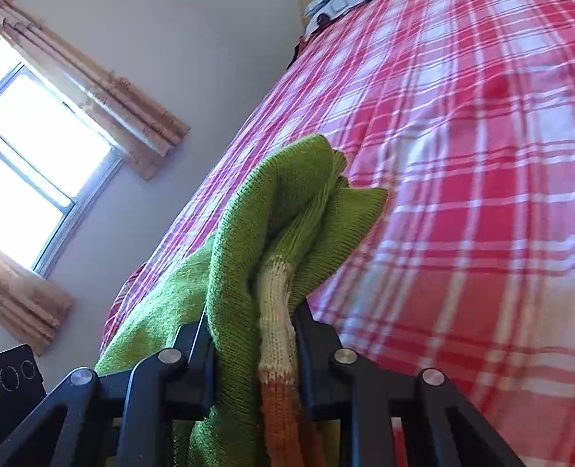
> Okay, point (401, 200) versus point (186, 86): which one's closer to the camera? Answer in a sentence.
Point (401, 200) sits closer.
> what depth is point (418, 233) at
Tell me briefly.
About 21.0 cm.
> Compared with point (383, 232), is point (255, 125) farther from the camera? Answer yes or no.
Yes
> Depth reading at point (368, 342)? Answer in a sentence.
Point (368, 342) sits about 18.5 cm away.
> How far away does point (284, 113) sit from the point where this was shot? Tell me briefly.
Maybe 65.4 cm.
